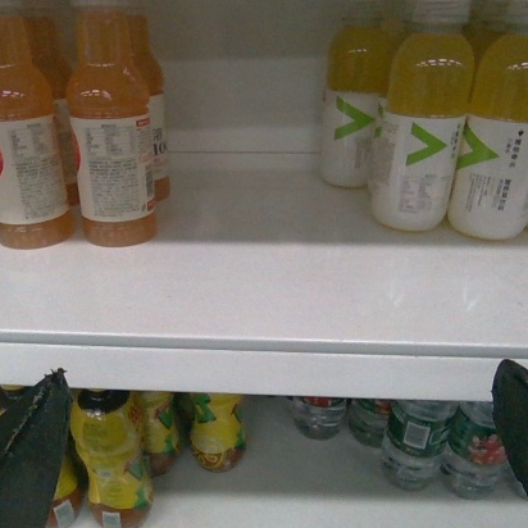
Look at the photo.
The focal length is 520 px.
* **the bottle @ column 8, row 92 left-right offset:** 0.17 m to the left
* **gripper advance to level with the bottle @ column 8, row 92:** 0.32 m
